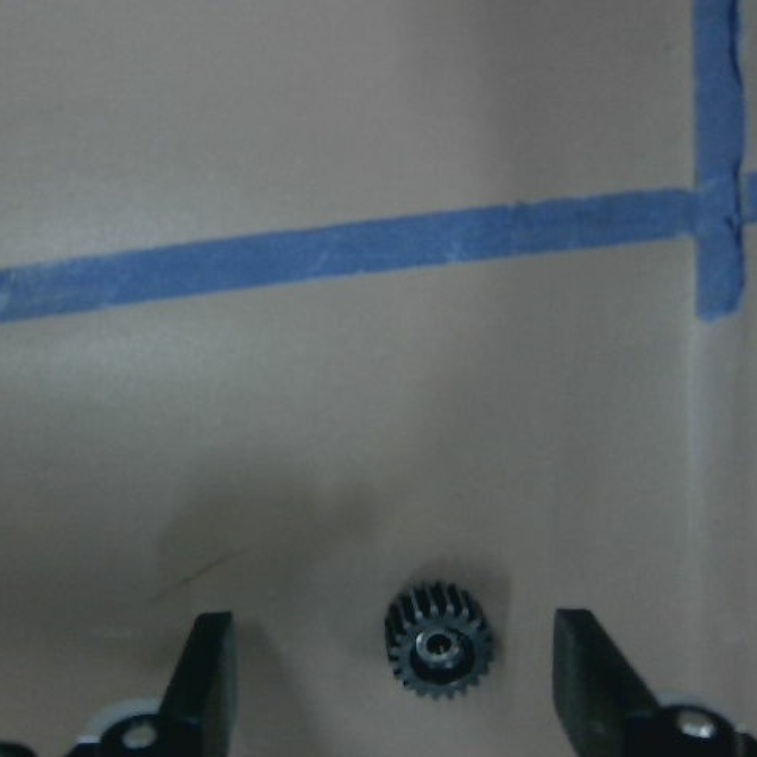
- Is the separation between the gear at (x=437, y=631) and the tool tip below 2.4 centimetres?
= yes
